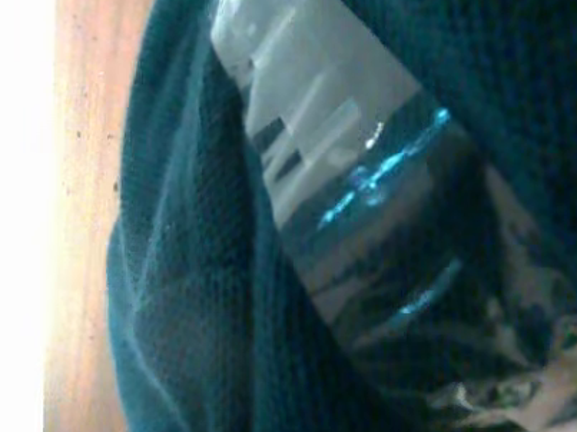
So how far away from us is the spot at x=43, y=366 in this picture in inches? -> 24.6 in
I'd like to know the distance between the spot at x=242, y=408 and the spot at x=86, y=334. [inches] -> 15.8 in
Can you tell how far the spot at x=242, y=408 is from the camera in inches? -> 2.6 in
